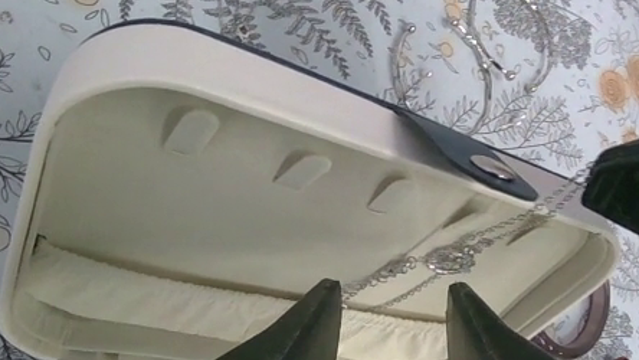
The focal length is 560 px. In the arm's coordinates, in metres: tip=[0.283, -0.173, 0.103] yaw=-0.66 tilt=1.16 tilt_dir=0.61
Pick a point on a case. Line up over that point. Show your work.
Case: pixel (206, 179)
Going straight down, the gripper lands at: (255, 308)
Error right in the picture ≈ -0.047 m
Error up in the picture ≈ 0.025 m
Picture right, in the arm's axes = (cos(yaw), sin(yaw)) = (cos(-0.66), sin(-0.66)) = (0.790, -0.613)
Picture up, in the arm's axes = (-sin(yaw), cos(yaw)) = (0.613, 0.790)
Move = error right * picture right + error up * picture up = -0.047 * (0.790, -0.613) + 0.025 * (0.613, 0.790) = (-0.022, 0.049) m
New position = tip + move = (0.283, -0.173) + (-0.022, 0.049) = (0.261, -0.124) m
Distance to move = sqrt((-0.022)^2 + 0.049^2) = 0.054 m
Lined up before the move (within 0.02 m)? 0.054 >= 0.02, so no
